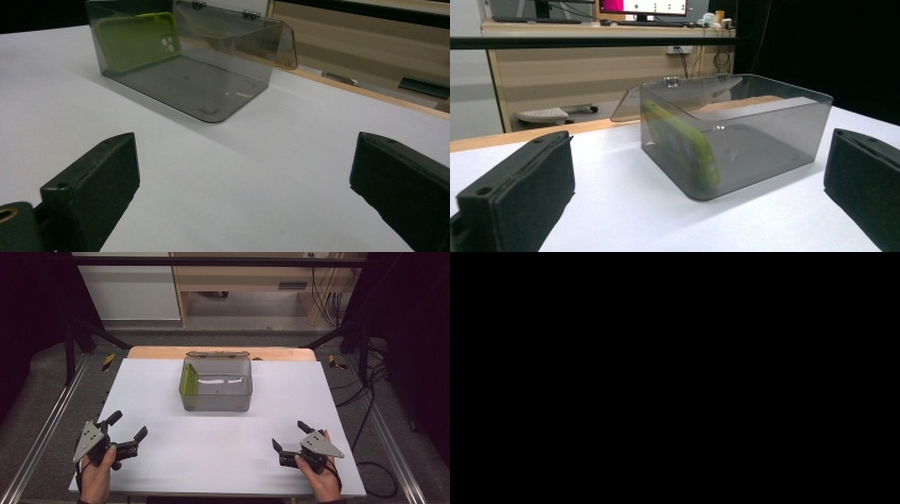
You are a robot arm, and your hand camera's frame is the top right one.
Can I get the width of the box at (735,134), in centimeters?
25.7 centimeters
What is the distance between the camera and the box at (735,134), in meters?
0.276 meters
